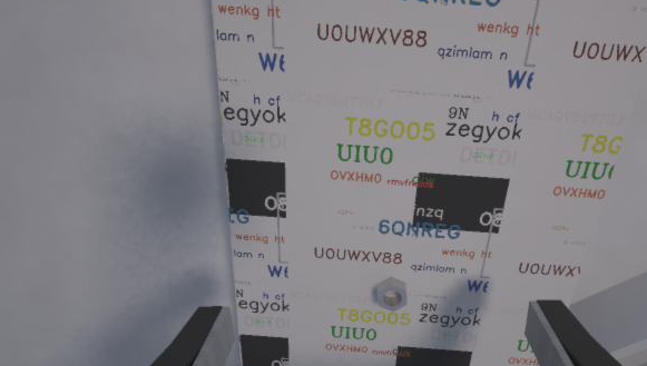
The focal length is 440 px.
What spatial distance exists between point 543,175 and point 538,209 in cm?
1.5

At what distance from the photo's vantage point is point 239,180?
186 mm

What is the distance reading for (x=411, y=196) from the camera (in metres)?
0.178

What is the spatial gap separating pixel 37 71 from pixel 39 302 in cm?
13.5

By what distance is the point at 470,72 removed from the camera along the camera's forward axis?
15.8 cm

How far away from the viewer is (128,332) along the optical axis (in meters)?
0.270

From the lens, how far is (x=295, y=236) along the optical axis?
0.192 m

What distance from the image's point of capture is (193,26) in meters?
0.200

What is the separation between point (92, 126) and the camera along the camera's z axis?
224mm

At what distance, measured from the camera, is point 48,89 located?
0.220 metres

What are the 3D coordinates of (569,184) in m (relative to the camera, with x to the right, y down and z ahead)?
(0.099, 0.000, 0.167)

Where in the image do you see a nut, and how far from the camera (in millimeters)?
(392, 302), 194 millimeters

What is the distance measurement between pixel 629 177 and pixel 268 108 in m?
0.170

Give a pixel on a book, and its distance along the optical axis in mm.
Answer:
[417,167], 174 mm

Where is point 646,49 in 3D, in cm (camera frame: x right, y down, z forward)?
(11.3, -4.7, 14.7)
